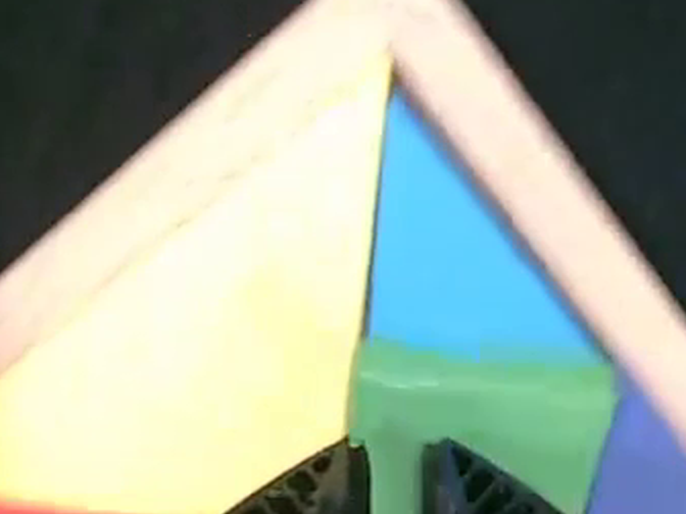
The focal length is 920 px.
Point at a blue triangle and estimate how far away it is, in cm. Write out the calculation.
Location: (458, 290)
Edge pixels: (368, 323), (503, 221)
Span in pixels = sqrt((503 - 368)**2 + (323 - 221)**2) = 169 px
Actual span ~ 2.6 cm
Depth = focal length * actual span / span in pixels = 920 * 2.6 / 169 = 14.2 cm
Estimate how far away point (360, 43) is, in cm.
12.5
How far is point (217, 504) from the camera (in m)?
0.15
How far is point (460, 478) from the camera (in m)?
0.13
